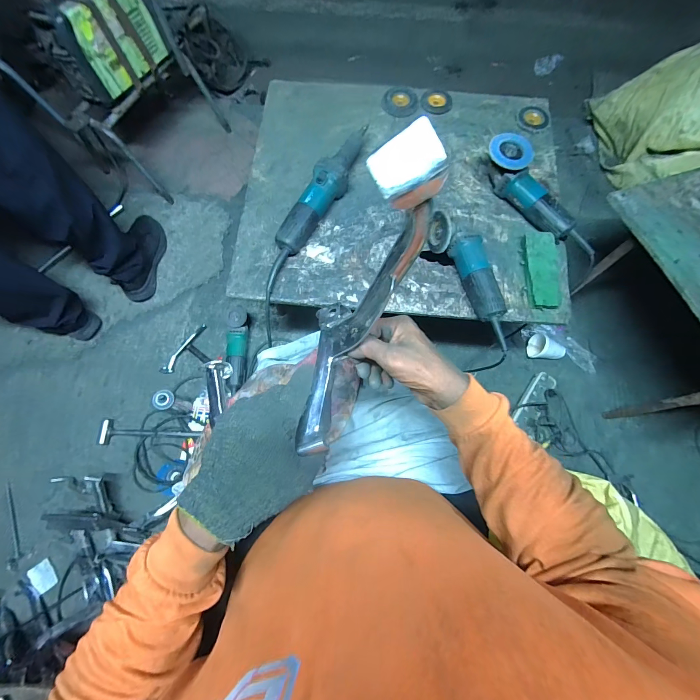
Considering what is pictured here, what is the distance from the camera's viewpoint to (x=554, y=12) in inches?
66.60

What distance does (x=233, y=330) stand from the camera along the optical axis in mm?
1048

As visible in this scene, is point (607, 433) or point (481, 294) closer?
point (481, 294)

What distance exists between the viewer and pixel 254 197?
2.595ft

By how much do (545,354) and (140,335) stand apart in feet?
4.319

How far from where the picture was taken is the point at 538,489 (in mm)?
321

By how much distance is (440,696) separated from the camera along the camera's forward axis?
173mm

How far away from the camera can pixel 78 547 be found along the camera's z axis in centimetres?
91.8

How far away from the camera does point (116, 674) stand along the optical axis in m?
0.262

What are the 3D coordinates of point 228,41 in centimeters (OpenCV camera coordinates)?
(-58.0, -147.9, 158.3)

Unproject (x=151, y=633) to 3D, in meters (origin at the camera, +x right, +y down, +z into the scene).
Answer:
(-0.165, 0.235, 0.274)

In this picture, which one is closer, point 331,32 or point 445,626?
point 445,626

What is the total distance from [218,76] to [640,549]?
2.246m

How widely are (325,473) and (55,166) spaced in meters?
0.871

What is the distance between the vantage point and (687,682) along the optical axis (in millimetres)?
182

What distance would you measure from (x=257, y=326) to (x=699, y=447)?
1.424 m

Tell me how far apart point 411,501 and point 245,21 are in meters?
2.172

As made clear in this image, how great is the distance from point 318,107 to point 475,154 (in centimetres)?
42.6

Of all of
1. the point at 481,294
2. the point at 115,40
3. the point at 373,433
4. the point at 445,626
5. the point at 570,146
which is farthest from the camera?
the point at 570,146

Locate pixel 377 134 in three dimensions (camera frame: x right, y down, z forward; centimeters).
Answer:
(7.1, -56.0, 85.8)

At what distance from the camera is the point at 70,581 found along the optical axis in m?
0.898

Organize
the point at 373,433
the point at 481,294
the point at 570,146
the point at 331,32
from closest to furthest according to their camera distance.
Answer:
the point at 373,433
the point at 481,294
the point at 570,146
the point at 331,32

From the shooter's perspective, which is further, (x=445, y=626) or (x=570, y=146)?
(x=570, y=146)
